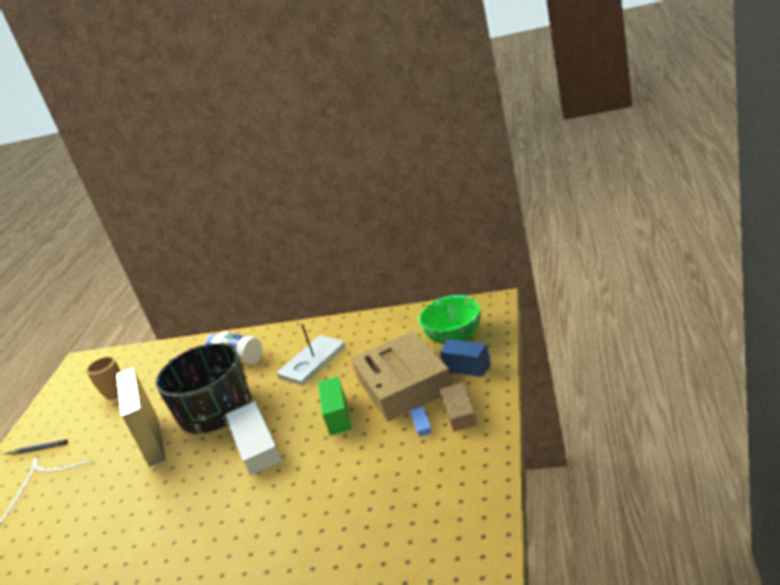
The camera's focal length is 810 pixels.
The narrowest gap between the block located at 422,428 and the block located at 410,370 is 0.5 inches.
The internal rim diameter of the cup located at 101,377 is 1.6 inches.
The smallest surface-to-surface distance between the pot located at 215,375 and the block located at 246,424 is 0.5 inches.
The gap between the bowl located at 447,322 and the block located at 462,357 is 0.4 inches.
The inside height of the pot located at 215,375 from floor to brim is 2.7 inches.
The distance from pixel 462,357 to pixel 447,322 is 5.2 inches.
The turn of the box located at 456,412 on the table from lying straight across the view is 82 deg.
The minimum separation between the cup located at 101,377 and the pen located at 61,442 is 3.8 inches.
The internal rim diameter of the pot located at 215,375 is 4.7 inches.
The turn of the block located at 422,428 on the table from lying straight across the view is 80 deg.
